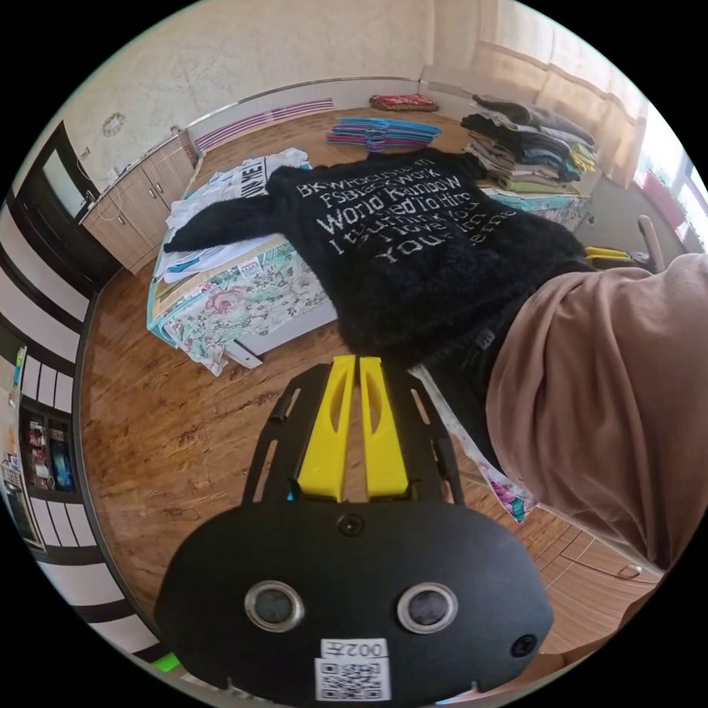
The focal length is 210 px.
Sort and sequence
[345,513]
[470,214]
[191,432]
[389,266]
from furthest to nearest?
1. [191,432]
2. [470,214]
3. [389,266]
4. [345,513]

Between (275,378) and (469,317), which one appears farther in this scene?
(275,378)

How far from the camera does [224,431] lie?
889 mm

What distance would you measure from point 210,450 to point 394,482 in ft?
3.78

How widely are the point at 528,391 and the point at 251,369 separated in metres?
1.06

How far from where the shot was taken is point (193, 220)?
502mm

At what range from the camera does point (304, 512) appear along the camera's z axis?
4.8cm

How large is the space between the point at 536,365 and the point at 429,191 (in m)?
0.54

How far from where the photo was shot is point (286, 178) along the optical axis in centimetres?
46.8

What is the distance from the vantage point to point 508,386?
204mm

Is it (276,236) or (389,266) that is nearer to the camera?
(389,266)

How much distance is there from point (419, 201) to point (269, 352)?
0.89 m

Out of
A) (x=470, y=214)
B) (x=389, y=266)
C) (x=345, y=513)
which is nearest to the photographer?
(x=345, y=513)

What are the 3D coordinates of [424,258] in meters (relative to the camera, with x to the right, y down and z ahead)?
(0.110, -0.151, 0.309)

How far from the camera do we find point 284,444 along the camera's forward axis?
0.237ft

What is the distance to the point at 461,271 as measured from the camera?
0.28m

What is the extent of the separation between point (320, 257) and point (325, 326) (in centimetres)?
58.4

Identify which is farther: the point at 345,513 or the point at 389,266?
the point at 389,266

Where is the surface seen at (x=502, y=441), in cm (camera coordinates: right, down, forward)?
(17.9, 10.6, 21.0)

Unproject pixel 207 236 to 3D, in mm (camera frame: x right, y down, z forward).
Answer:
(-404, -322, 458)

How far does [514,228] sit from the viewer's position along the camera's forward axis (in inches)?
12.47

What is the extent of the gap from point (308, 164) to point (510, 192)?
31.07 inches

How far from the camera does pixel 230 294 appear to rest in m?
0.52
